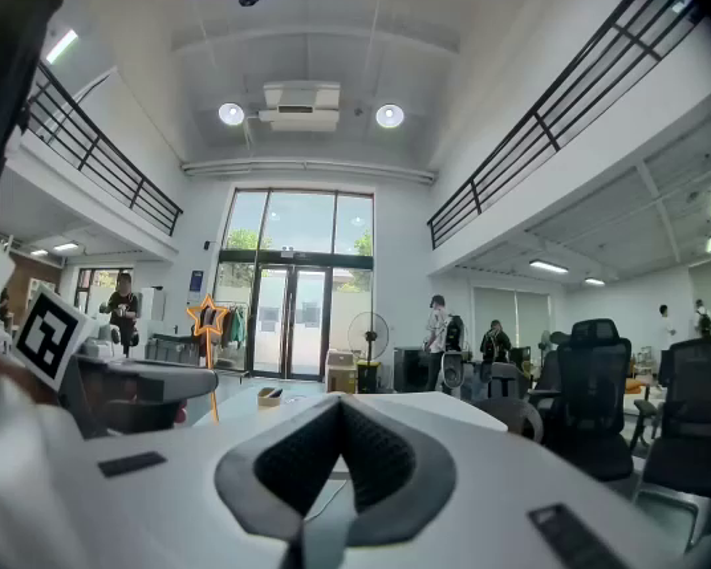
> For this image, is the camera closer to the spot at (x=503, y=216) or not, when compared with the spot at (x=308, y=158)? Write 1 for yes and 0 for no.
1
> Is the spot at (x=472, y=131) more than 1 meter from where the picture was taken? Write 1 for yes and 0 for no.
1
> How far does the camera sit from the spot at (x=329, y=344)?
The depth is 4.13 meters.
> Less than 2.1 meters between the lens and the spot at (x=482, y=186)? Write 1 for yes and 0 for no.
0
